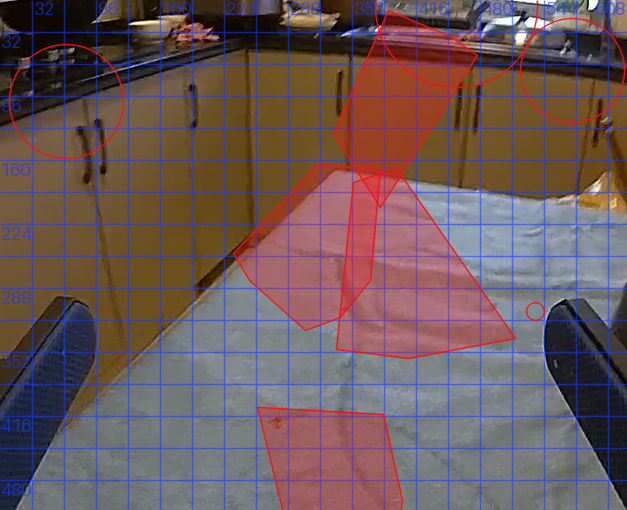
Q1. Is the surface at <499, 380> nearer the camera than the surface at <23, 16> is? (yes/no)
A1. yes

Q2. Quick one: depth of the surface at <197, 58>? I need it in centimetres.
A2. about 137.3cm

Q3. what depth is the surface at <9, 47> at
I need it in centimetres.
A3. about 110.8cm

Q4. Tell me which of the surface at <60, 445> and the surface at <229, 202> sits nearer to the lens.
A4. the surface at <60, 445>

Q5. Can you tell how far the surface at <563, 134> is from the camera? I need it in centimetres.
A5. about 139.7cm

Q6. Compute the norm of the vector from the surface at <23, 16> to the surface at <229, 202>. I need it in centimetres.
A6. about 89.4cm

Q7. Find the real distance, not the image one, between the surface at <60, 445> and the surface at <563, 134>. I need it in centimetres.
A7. about 147.8cm

